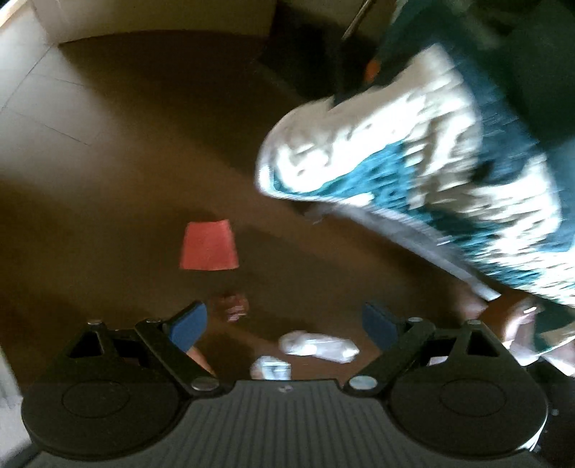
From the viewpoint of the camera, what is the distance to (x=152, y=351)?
0.07 metres

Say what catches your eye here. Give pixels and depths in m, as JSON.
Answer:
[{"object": "brown floor", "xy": [144, 180], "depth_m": 0.466}]

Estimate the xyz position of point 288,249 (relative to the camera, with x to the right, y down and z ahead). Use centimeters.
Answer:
(0.6, 1.7, 49.7)

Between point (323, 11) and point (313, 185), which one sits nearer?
point (313, 185)

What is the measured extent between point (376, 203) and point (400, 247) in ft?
0.92

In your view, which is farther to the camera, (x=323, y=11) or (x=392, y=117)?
(x=323, y=11)

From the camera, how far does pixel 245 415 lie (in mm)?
50

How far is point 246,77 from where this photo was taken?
0.53 meters

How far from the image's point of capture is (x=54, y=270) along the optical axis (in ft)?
1.34

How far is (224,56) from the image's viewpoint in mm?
528

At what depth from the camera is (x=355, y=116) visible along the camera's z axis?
0.564 ft

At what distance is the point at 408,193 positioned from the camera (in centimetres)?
26.8

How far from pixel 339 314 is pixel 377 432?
18.64 inches

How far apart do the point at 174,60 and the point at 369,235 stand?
0.61 m

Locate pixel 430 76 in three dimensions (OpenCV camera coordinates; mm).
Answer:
(102, -114, 142)

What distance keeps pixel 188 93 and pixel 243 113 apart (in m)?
0.14

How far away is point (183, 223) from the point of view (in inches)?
18.52

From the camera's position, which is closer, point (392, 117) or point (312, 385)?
point (312, 385)
